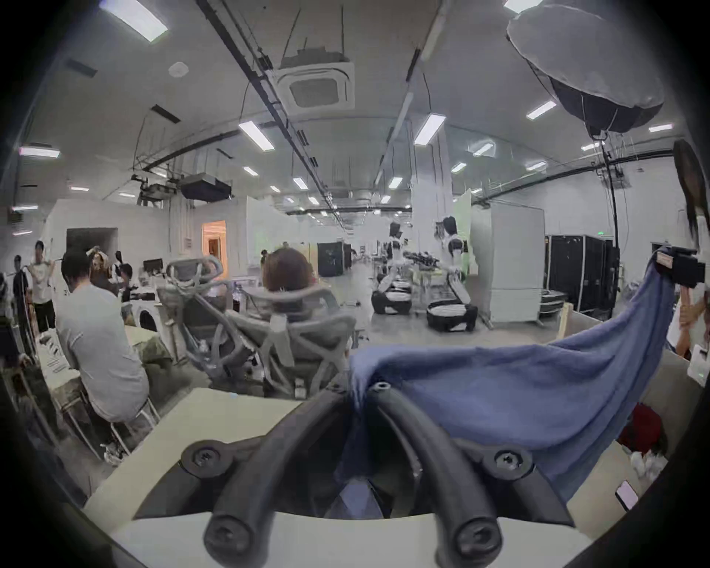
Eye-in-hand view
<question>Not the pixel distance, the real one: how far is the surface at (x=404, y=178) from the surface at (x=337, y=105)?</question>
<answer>The vector from the surface at (x=404, y=178) to the surface at (x=337, y=105) has a length of 441.5 cm.</answer>
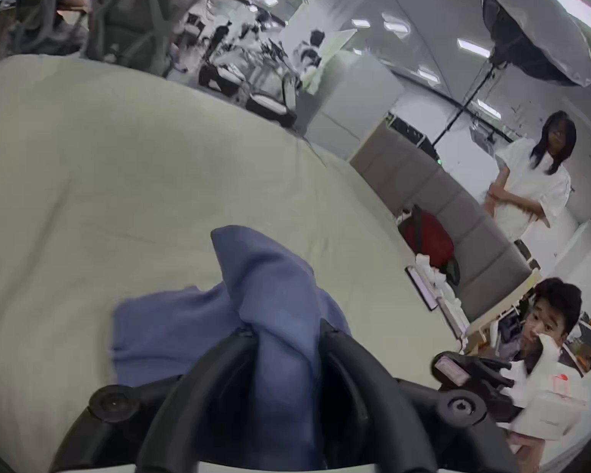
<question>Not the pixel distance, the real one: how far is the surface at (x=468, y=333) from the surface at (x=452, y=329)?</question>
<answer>The vector from the surface at (x=468, y=333) to the surface at (x=452, y=329) has a length of 15.6 cm.</answer>
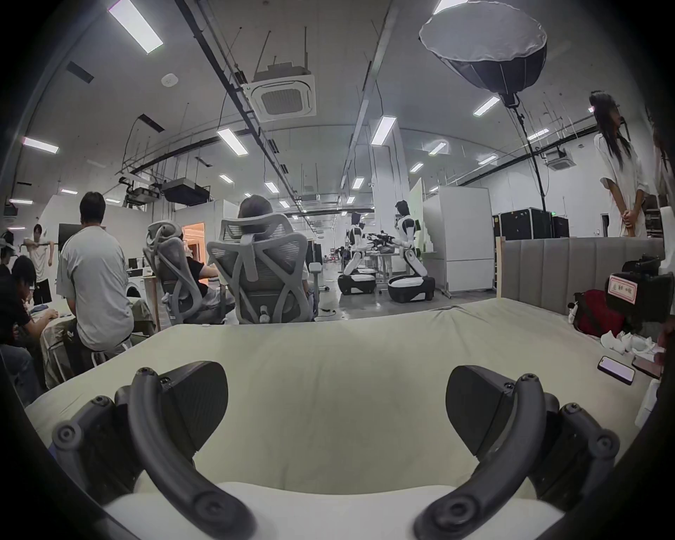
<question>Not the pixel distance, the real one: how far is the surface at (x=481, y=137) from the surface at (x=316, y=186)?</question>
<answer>The vector from the surface at (x=481, y=137) to the surface at (x=316, y=186) has a length of 701.9 cm.</answer>
